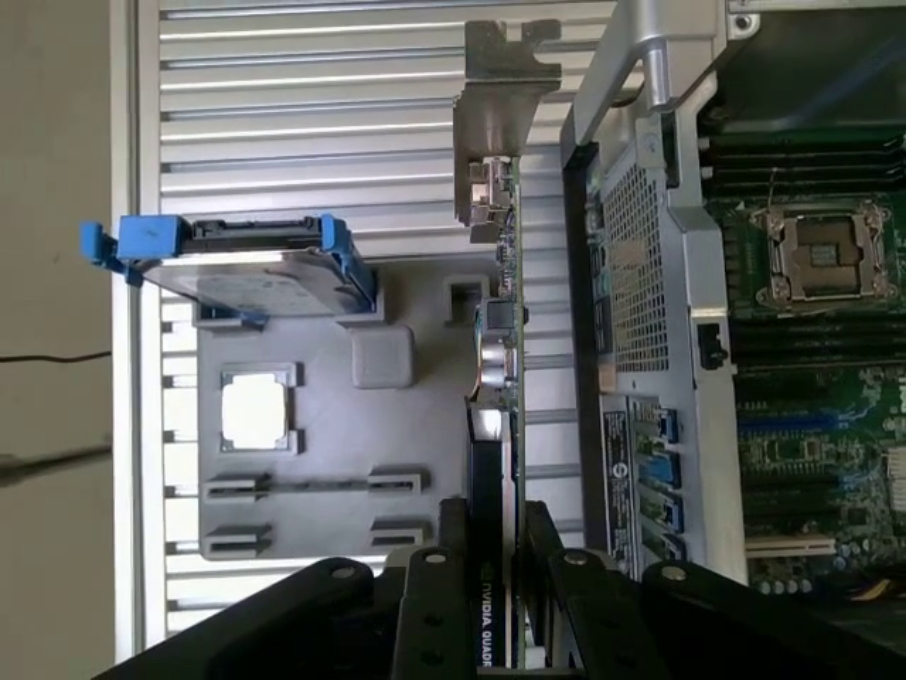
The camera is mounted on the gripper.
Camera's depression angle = 84 deg
